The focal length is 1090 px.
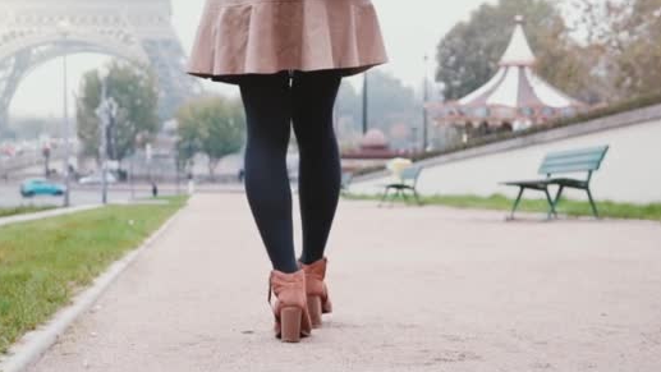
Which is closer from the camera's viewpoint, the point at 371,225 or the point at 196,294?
the point at 196,294

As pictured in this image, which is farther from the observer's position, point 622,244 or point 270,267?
point 622,244

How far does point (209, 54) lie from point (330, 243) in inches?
222

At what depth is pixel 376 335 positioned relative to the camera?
3.74 meters

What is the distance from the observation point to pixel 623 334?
372 centimetres

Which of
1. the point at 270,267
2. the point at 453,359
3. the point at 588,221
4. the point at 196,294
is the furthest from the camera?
the point at 588,221

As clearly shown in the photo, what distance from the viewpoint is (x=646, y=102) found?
15590 millimetres

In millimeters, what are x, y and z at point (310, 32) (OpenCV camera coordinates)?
(-67, -500, 3558)

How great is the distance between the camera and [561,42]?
3036 centimetres

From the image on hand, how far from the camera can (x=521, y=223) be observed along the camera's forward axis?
1219cm

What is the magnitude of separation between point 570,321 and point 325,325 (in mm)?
908

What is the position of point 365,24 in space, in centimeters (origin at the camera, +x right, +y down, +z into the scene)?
(12, -55, 376)

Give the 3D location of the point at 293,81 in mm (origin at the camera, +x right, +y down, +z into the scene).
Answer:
(-132, -372, 3873)

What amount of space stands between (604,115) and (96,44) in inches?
2226

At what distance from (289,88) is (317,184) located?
384 millimetres

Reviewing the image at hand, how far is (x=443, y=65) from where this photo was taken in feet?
218

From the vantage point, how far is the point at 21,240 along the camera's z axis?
900cm

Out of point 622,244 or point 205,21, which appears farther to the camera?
point 622,244

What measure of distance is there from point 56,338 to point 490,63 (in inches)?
2353

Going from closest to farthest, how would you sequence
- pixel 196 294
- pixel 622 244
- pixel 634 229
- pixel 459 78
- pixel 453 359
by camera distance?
pixel 453 359 → pixel 196 294 → pixel 622 244 → pixel 634 229 → pixel 459 78

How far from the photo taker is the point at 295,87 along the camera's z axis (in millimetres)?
3859

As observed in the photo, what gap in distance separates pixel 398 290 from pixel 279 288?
1778mm

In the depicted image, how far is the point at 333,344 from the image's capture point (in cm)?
355
